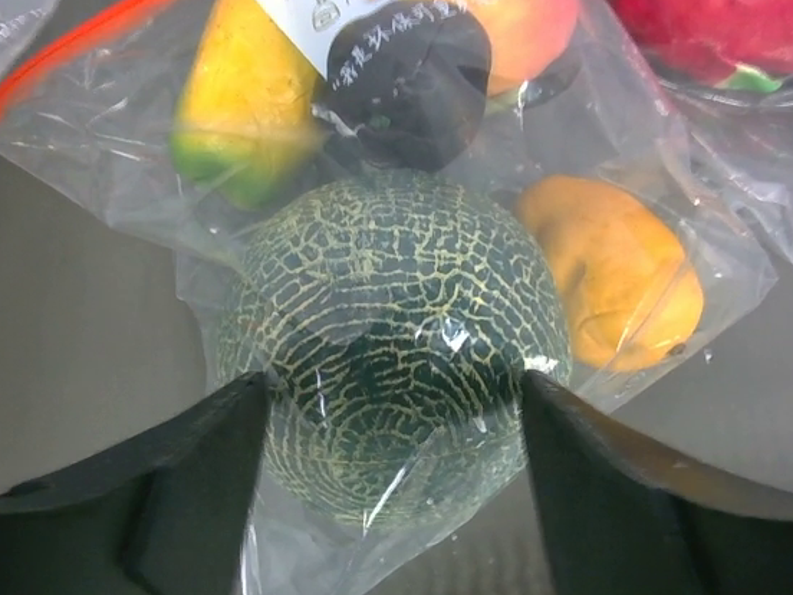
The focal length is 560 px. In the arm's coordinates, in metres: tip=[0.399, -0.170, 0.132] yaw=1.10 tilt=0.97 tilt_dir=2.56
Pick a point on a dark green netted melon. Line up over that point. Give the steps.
Dark green netted melon: pixel (395, 301)
Where the gripper would land: (391, 385)
Gap right in the picture ~ 0.000 m
Gap up in the picture ~ 0.021 m
Picture right, in the arm's axes = (cos(yaw), sin(yaw)) = (cos(1.10), sin(1.10)) = (0.454, 0.891)
Picture up, in the arm's axes = (-sin(yaw), cos(yaw)) = (-0.891, 0.454)
Move = gap right * picture right + gap up * picture up = 0.000 * (0.454, 0.891) + 0.021 * (-0.891, 0.454) = (-0.019, 0.010) m
New position = tip + move = (0.399, -0.170) + (-0.019, 0.010) = (0.380, -0.160) m
Distance to move = sqrt((-0.019)**2 + 0.010**2) = 0.021 m
Already lined up (within 0.02 m)? 0.021 >= 0.02, so no
